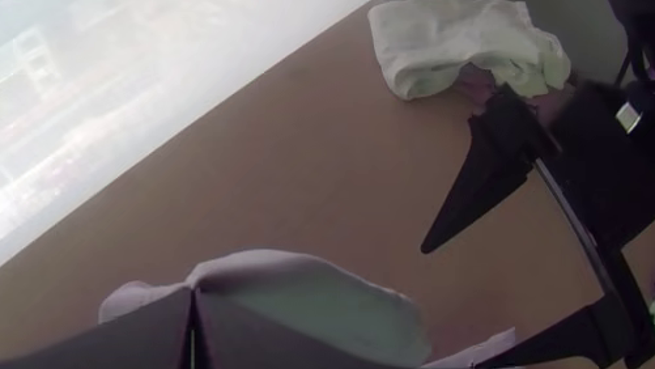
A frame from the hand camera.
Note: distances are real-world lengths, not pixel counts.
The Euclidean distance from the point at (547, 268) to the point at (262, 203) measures thirty-five centimetres.
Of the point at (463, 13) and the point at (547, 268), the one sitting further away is the point at (463, 13).
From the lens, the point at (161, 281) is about forty-six centimetres away.
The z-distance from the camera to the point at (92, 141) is seventy-four centimetres.
